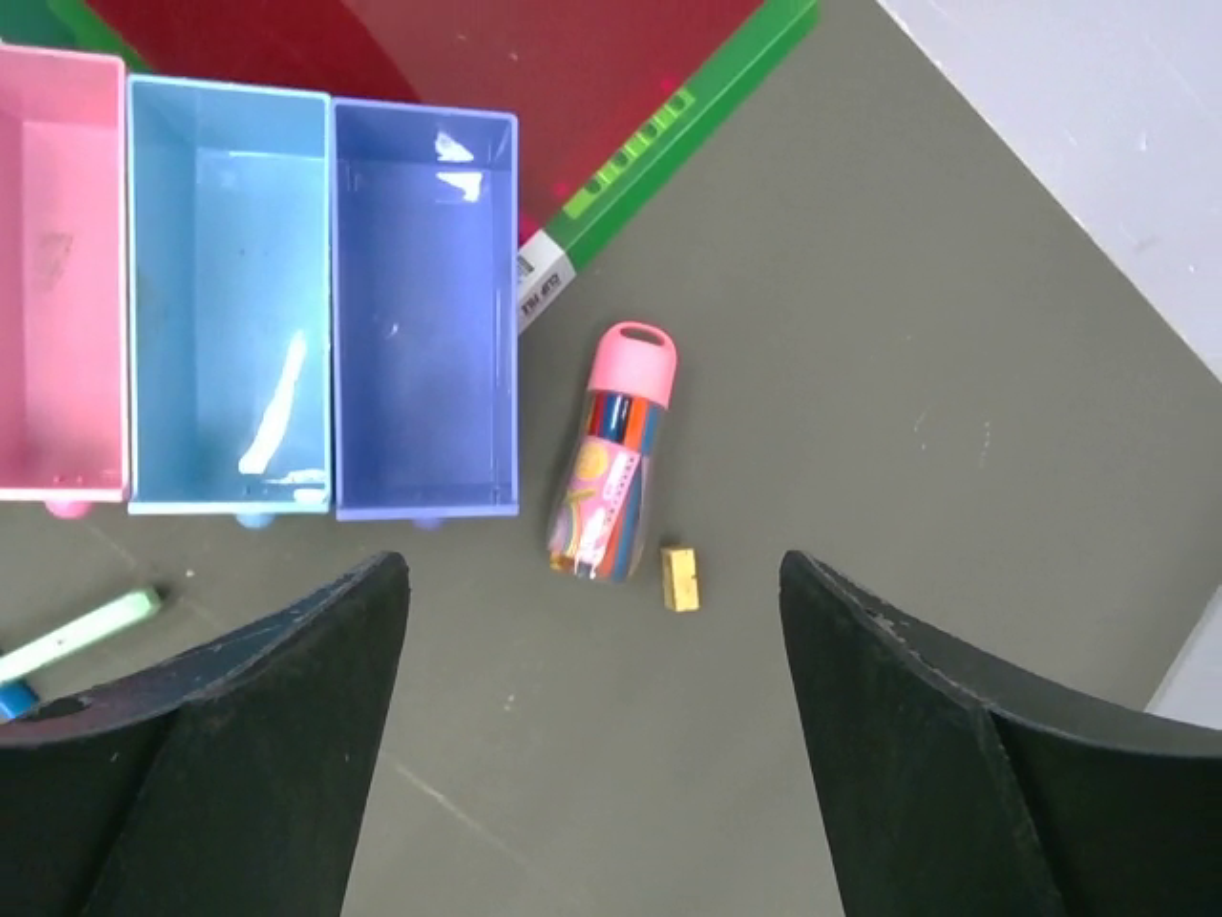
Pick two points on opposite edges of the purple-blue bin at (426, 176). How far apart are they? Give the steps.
Physical size ≈ 17.0 cm
Opposite edges: (425, 107), (425, 524)
Size in pixels = 524 − 107 = 417 px
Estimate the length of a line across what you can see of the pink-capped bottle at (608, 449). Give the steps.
Physical size ≈ 3.8 cm
Opposite edges: (577, 442), (651, 460)
Size in pixels = √((651 − 577)² + (460 − 442)²) = 76 px
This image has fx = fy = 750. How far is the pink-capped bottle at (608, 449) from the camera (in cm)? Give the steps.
Distance from the camera = focal length × physical size / size in pixels = 750 × 3.8 / 76 = 37.5 cm
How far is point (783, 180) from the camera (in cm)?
43.9
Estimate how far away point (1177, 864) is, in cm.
5.1
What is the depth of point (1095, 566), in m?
0.486
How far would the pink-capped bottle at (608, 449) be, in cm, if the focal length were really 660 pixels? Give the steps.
Distance from the camera = focal length × physical size / size in pixels = 660 × 3.8 / 76 = 33.0 cm
